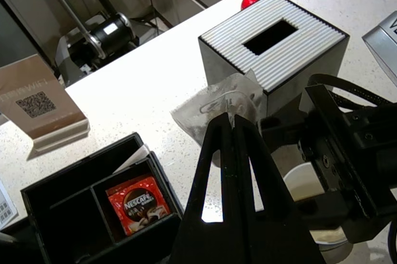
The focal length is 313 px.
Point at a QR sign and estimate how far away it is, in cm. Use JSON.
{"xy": [36, 104], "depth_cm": 48.4}
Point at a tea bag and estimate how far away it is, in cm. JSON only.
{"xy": [218, 103], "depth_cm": 14.0}
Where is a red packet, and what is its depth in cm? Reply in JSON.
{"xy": [139, 205], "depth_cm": 40.7}
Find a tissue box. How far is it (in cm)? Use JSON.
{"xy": [274, 37], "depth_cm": 40.6}
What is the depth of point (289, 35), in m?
0.406
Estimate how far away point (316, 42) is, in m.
0.369
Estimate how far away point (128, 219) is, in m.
0.408
